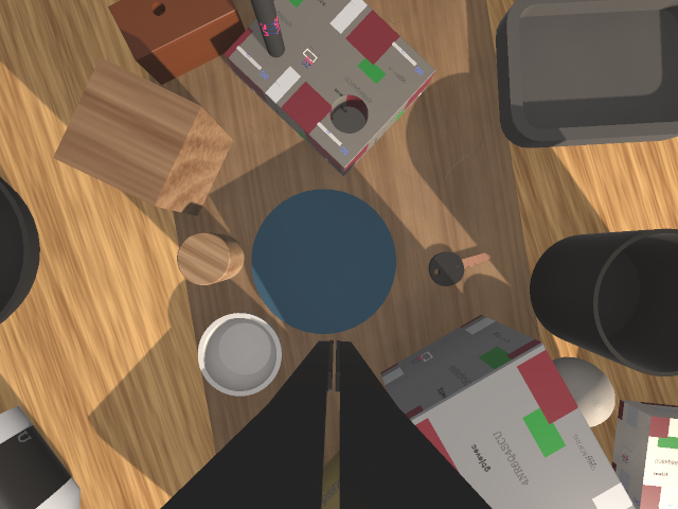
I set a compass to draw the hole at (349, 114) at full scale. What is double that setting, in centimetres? 2.2
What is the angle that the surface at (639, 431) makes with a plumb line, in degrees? 0
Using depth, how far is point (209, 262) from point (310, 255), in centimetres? 6.2
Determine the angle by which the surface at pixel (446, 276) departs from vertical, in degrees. 90
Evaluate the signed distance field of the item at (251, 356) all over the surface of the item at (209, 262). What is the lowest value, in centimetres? 2.1
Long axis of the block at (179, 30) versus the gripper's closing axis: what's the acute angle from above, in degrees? 28
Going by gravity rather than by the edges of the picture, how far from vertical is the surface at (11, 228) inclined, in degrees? 90
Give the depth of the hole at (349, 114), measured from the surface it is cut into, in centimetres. 1.7
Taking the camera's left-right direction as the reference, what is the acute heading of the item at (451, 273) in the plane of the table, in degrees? 36
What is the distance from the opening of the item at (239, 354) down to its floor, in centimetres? 1.2
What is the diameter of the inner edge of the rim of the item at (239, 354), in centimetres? 4.5
